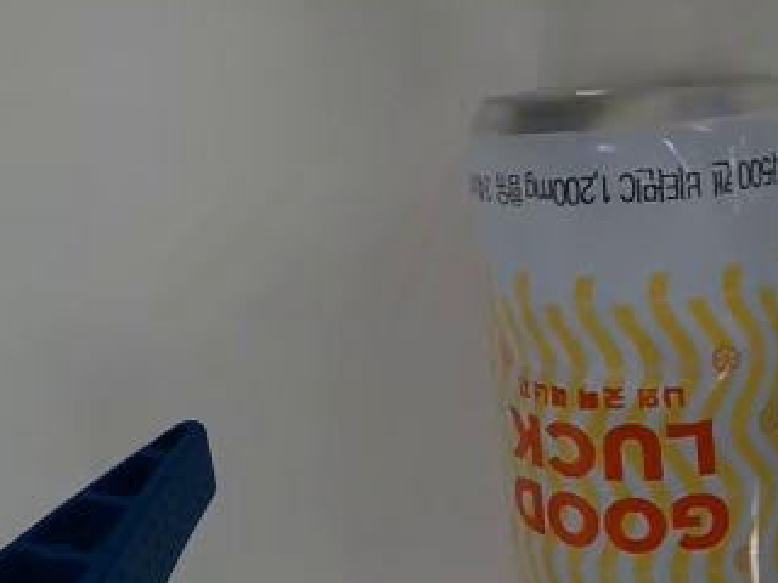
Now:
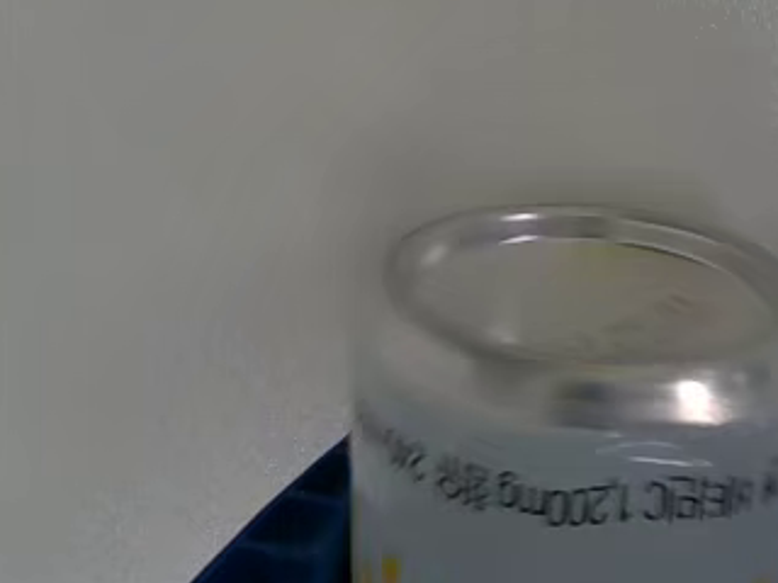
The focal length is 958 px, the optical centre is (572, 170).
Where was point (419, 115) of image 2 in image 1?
[560, 49]
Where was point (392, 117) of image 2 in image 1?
[542, 56]
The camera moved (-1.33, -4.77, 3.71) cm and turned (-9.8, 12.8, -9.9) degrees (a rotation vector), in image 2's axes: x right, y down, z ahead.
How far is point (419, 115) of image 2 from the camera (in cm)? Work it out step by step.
Match in image 1: (560, 49)
Lens distortion: small
Corrected for the turn = (560, 49) rotated by (9.8, -12.8, 9.9) degrees = (375, -148)
Shift in y = -148 - 115 = -263 px
Pixels from centre = -148 - 170 = -318 px
Depth = (focal length * move down - pixels from centre * move ahead) / shift = (958 * (-4.77) - (-318) * 3.71) / (-263) = (-4569.66 - (-1179.78)) / (-263) = -3389.88 / (-263) = 12.9 cm
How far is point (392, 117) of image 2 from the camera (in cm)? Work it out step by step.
Match in image 1: (542, 56)
Lens distortion: small
Corrected for the turn = (542, 56) rotated by (9.8, -12.8, 9.9) degrees = (355, -145)
Shift in y = -145 - 117 = -262 px
Pixels from centre = -145 - 170 = -315 px
Depth = (focal length * move down - pixels from centre * move ahead) / shift = (958 * (-4.77) - (-315) * 3.71) / (-262) = (-4569.66 - (-1168.65)) / (-262) = -3401.01 / (-262) = 13.0 cm
